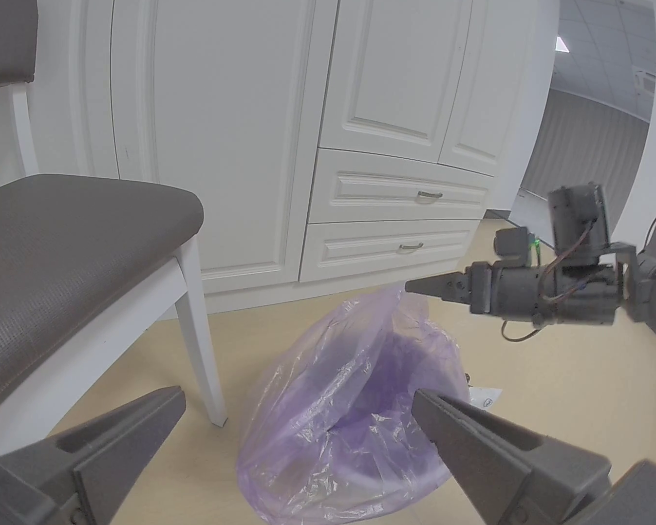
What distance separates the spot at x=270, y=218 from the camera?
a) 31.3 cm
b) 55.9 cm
b)
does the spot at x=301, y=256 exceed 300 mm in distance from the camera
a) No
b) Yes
b)
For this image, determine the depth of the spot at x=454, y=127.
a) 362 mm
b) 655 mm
b)
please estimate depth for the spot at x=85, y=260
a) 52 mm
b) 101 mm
b)
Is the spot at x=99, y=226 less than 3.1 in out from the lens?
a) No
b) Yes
a)
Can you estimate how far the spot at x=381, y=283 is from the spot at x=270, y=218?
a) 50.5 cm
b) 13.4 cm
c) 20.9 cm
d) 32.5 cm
a)
